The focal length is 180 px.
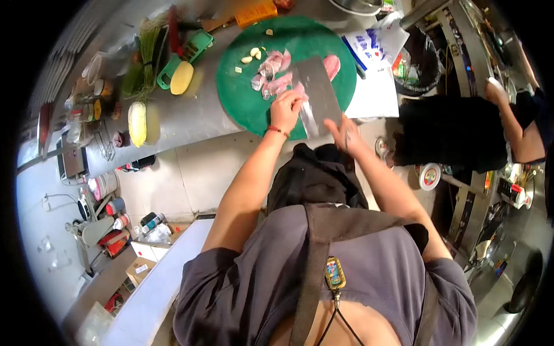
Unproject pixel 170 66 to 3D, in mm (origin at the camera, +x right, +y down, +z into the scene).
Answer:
(-459, -451, 465)

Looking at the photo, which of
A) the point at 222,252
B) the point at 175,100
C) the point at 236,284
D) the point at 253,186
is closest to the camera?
the point at 236,284

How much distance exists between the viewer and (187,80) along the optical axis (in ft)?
1.512

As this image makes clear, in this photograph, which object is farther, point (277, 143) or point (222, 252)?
point (277, 143)

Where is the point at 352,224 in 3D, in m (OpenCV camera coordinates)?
(0.078, 0.052, 0.204)

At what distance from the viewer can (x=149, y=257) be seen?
114.3 centimetres

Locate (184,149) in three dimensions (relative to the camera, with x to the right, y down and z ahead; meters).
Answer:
(-0.919, -0.290, 1.367)

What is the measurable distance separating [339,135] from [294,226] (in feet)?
0.956

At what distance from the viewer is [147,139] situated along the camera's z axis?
1.820ft

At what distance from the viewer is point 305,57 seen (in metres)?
0.422

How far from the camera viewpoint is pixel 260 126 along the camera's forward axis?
1.619 feet

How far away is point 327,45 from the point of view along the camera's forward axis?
40.6 cm

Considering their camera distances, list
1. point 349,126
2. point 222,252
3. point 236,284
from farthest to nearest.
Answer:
point 349,126 > point 222,252 > point 236,284

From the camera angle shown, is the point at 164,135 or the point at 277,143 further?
the point at 164,135

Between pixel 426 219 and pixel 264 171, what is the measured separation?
353 millimetres

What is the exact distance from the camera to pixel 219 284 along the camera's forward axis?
16.3 cm

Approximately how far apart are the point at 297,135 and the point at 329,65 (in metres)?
0.231

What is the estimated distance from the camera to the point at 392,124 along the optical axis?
1137 mm

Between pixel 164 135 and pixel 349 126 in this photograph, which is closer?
pixel 349 126

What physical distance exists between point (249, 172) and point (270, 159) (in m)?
0.070

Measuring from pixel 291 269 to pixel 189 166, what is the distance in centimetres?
159.6

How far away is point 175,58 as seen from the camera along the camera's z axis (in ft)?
1.531

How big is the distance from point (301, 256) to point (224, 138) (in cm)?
137.4
